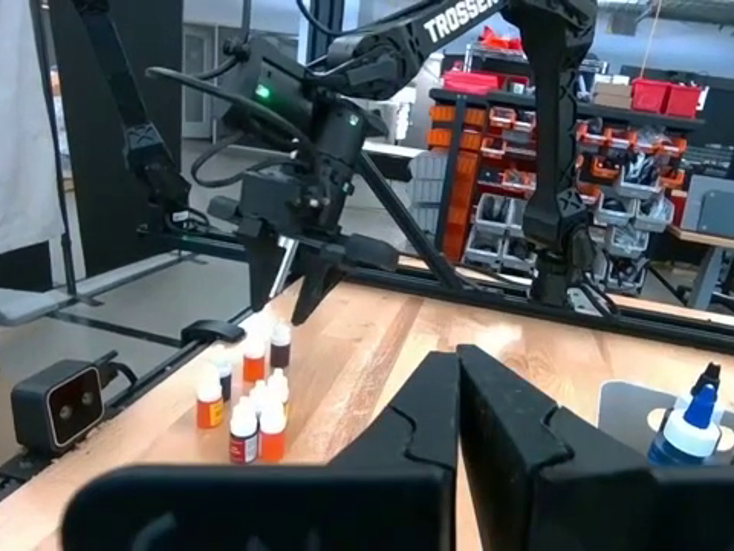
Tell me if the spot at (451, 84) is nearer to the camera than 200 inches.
yes
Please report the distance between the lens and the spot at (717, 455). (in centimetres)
29.3 centimetres
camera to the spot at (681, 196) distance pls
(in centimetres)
200.0 centimetres
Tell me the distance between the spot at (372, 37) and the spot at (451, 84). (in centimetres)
211.9 centimetres
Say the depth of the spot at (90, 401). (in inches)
14.5 inches
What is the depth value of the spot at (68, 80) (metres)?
2.199 metres
